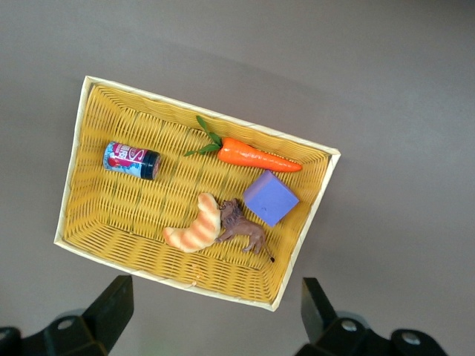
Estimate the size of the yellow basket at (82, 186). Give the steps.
Actual span: about 38.0 cm
Edge pixels: (70, 162), (306, 232)
Span in the image = sqrt((306 - 70)^2 + (232 - 162)^2) = 246 px
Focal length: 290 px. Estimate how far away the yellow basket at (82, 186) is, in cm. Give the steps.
Depth = focal length * actual span / span in the image = 290 * 38.0 / 246 = 44.8 cm
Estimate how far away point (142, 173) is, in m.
0.449
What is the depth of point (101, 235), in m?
0.498
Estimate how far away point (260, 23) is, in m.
0.450
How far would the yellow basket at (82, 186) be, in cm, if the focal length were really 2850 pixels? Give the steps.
Depth = focal length * actual span / span in the image = 2850 * 38.0 / 246 = 440.2 cm
